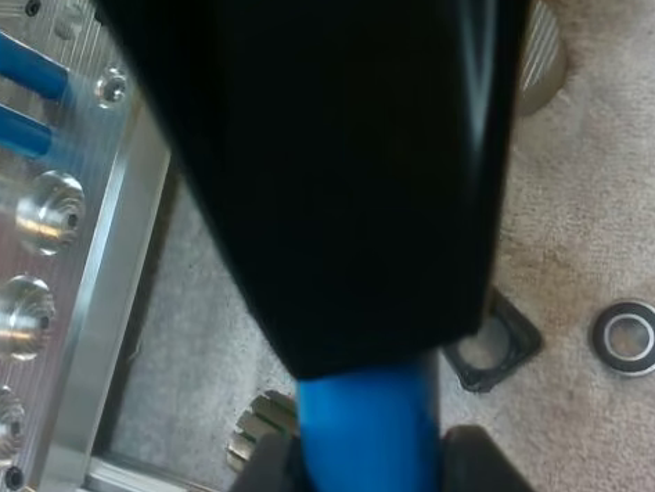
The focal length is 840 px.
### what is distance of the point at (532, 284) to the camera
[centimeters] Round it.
36

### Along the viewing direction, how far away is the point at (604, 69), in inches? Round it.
14

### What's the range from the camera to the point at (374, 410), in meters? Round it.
0.08

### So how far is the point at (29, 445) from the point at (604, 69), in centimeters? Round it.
30

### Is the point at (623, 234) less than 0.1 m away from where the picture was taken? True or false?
False.

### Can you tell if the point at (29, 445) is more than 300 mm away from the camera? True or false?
True.

